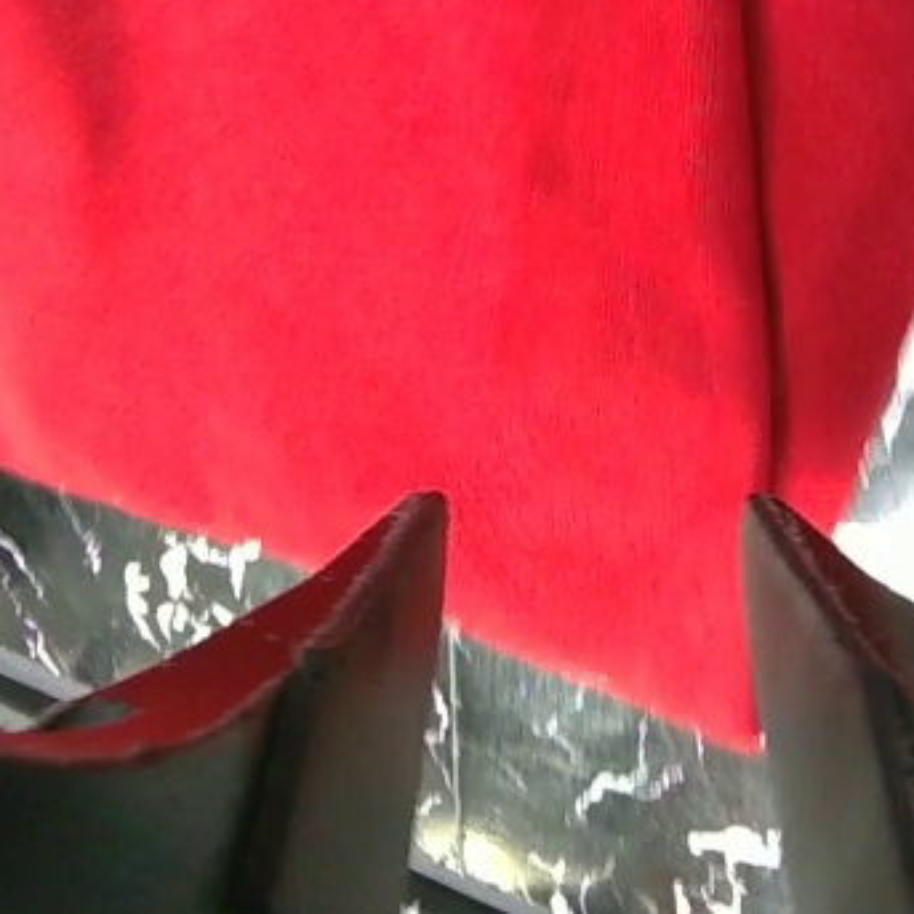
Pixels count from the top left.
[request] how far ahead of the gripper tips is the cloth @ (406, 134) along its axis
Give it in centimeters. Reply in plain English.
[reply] Along the gripper's pointing direction, the cloth @ (406, 134) lies ahead of the fingertips by 4.1cm.
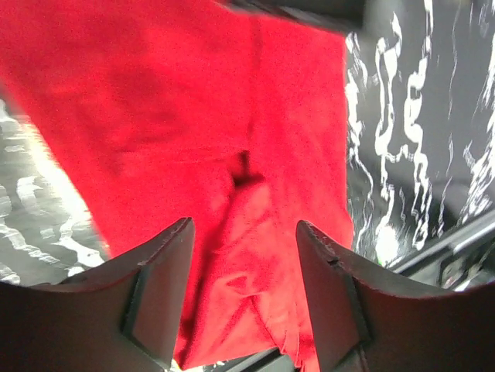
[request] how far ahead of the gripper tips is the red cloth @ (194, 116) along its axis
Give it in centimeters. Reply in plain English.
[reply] Along the gripper's pointing direction, the red cloth @ (194, 116) lies ahead of the fingertips by 8.3cm.
